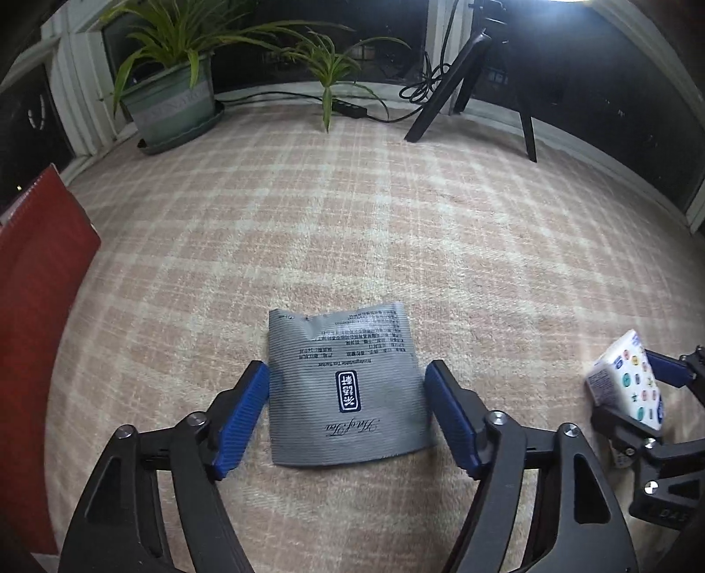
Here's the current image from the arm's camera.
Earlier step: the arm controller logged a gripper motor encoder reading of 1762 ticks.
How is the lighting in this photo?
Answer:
A bright light at the top lights the checked surface, while the windows behind are dark.
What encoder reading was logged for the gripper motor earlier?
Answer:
1762 ticks
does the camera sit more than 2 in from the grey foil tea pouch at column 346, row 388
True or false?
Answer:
true
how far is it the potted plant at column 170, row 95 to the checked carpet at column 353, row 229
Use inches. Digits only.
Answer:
12.3
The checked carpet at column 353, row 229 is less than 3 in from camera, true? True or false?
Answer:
false
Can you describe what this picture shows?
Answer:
A grey sachet lies on a checked surface between two dark gripper fingers with blue pads, with another gripper holding a small spotted packet at the right, a red object at the left, and a potted plant and tripod by dark windows behind.
